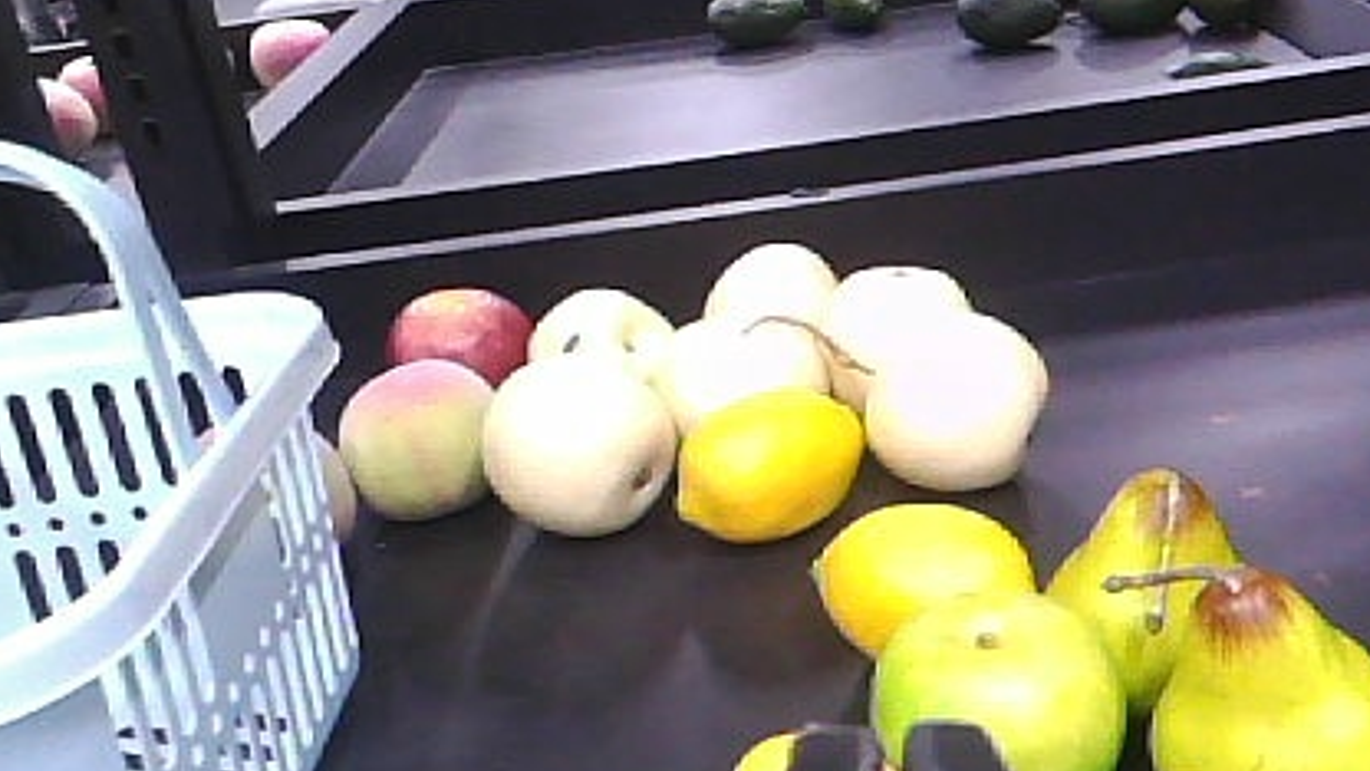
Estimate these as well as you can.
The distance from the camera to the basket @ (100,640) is 16.3 inches.
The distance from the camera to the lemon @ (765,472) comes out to 27.5 inches.
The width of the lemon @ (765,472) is 3.1 inches.
